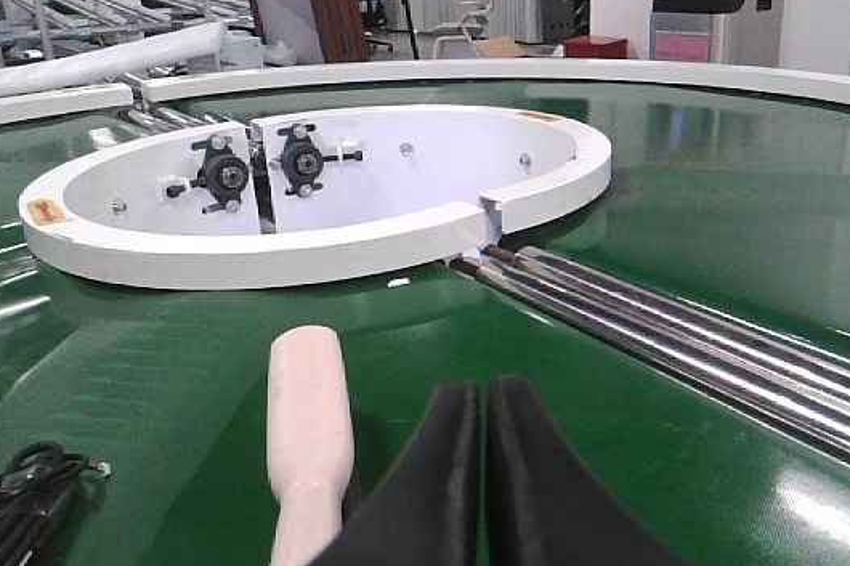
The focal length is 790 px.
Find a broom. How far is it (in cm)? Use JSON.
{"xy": [308, 425], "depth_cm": 35.6}
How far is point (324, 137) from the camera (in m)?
1.154
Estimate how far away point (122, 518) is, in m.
0.390
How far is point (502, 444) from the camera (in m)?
0.098
